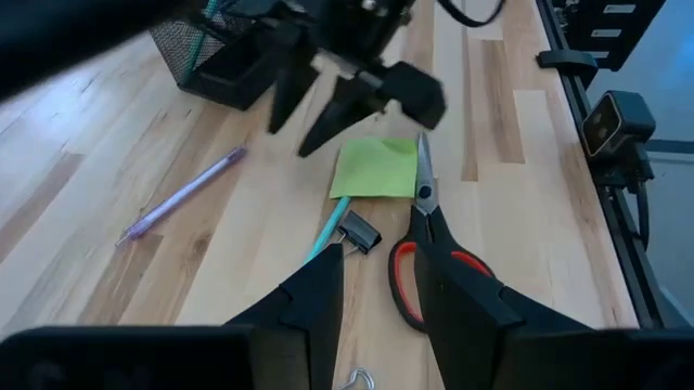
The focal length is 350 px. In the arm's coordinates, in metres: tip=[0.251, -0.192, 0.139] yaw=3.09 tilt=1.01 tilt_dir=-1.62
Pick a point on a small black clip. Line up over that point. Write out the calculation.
Small black clip: pixel (355, 228)
Where the gripper would land: (369, 369)
Offset right in the picture ≈ -0.008 m
Offset up in the picture ≈ 0.105 m
Picture right, in the arm's axes = (cos(yaw), sin(yaw)) = (cos(3.09), sin(3.09)) = (-0.999, 0.052)
Picture up, in the arm's axes = (-sin(yaw), cos(yaw)) = (-0.052, -0.999)
Move = offset right · picture right + offset up · picture up = -0.008 · (-0.999, 0.052) + 0.105 · (-0.052, -0.999) = (0.003, -0.105) m
New position = tip + move = (0.251, -0.192) + (0.003, -0.105) = (0.254, -0.297) m
Length of the move = √(0.003² + (-0.105)²) = 0.105 m
Lined up already (within 0.02 m)? 0.105 ≥ 0.02, so no
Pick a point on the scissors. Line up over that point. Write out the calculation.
Scissors: pixel (427, 231)
Where the gripper would land: (369, 369)
Offset right in the picture ≈ 0.050 m
Offset up in the picture ≈ 0.101 m
Picture right, in the arm's axes = (cos(yaw), sin(yaw)) = (cos(3.09), sin(3.09)) = (-0.999, 0.052)
Picture up, in the arm's axes = (-sin(yaw), cos(yaw)) = (-0.052, -0.999)
Move = offset right · picture right + offset up · picture up = 0.050 · (-0.999, 0.052) + 0.101 · (-0.052, -0.999) = (-0.055, -0.098) m
New position = tip + move = (0.251, -0.192) + (-0.055, -0.098) = (0.196, -0.290) m
Length of the move = √((-0.055)² + (-0.098)²) = 0.112 m
Lined up already (within 0.02 m)? 0.112 ≥ 0.02, so no
